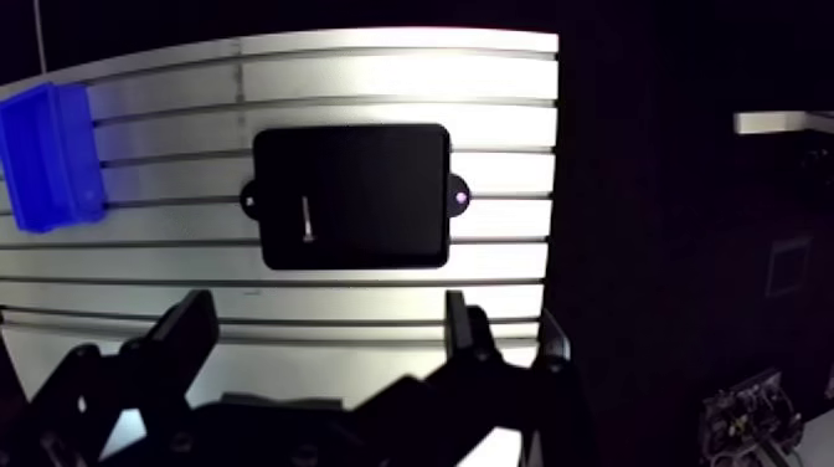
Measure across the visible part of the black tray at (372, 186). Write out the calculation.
Real size ≈ 15.0 cm
Opposite edges: (353, 126), (355, 269)
Apparent size = √((355 - 353)² + (269 - 126)²) = 143 px
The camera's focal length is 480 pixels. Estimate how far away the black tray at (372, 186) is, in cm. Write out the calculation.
Distance = focal length · real size / apparent size = 480 · 15.0 / 143 = 50.3 cm
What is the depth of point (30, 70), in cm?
119.6
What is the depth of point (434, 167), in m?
0.481
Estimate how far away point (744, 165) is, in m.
1.453
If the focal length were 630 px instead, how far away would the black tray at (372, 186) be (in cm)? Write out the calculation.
Distance = focal length · real size / apparent size = 630 · 15.0 / 143 = 66.1 cm
